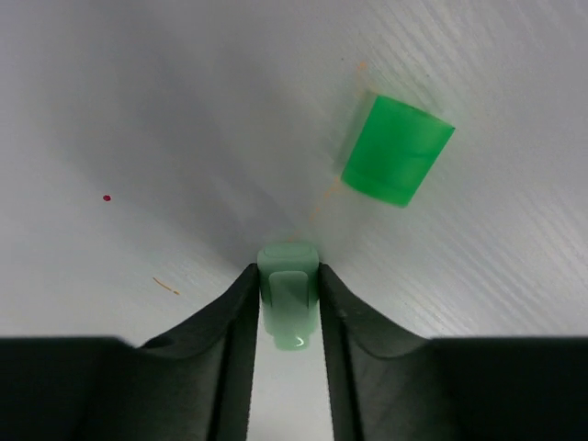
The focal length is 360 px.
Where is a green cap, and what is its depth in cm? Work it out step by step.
Pixel: (401, 141)
Opposite edges: (377, 197), (417, 109)
Size in pixels = sqrt((417 - 377)^2 + (197 - 109)^2) = 97 px
Real size: about 3.0 cm
Distance from the camera = focal length * real size / size in pixels = 360 * 3.0 / 97 = 11.1 cm
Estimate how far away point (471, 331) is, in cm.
16.7
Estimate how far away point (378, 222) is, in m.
0.141
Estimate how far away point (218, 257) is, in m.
0.150
